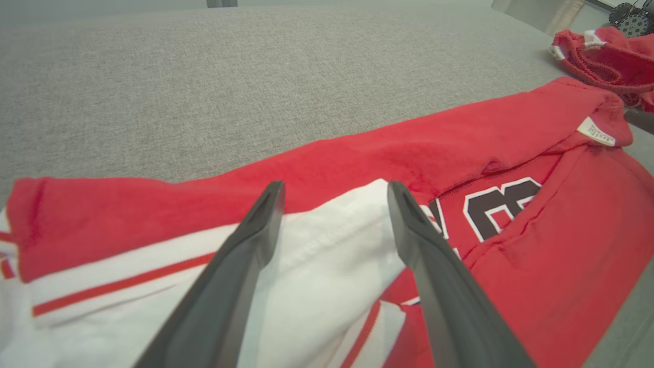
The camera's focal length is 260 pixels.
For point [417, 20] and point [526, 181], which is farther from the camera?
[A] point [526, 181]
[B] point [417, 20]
[B]
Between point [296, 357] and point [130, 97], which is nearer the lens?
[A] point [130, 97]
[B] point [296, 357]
[B]
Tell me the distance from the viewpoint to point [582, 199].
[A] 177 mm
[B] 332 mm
[A]
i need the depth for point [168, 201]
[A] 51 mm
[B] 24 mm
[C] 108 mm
[C]
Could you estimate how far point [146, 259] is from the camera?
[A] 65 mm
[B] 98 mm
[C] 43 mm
[B]
